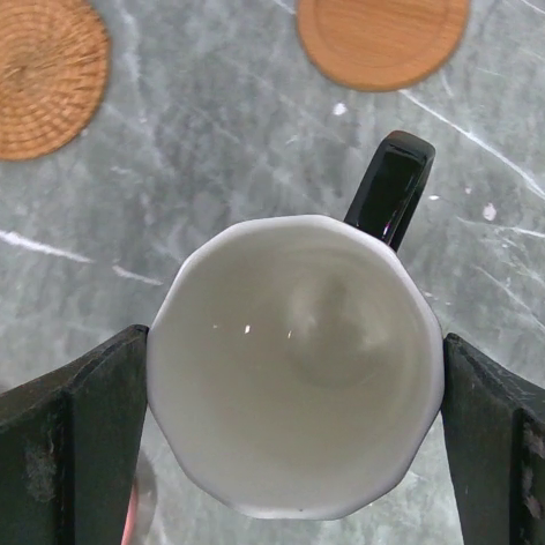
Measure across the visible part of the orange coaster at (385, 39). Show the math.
Physical size ≈ 8.0 cm
Edges: (303, 46), (457, 46)
Size in pixels = 457 − 303 = 154 px
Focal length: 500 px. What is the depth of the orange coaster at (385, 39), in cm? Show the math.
Depth = focal length × physical size / size in pixels = 500 × 8.0 / 154 = 26.0 cm
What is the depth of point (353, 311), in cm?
15.0
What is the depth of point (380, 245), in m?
0.133
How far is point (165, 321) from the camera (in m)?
0.134
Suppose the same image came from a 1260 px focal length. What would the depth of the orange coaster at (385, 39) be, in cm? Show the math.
Depth = focal length × physical size / size in pixels = 1260 × 8.0 / 154 = 65.5 cm
